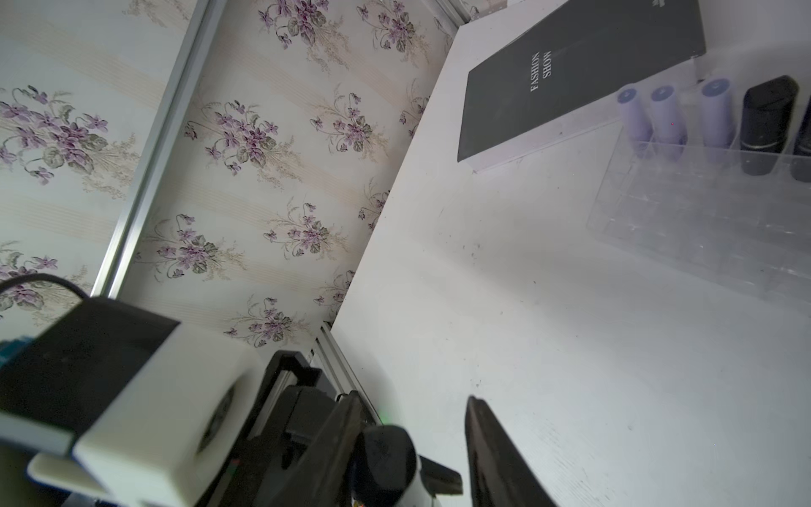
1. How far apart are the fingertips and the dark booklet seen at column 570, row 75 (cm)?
~39.1 centimeters
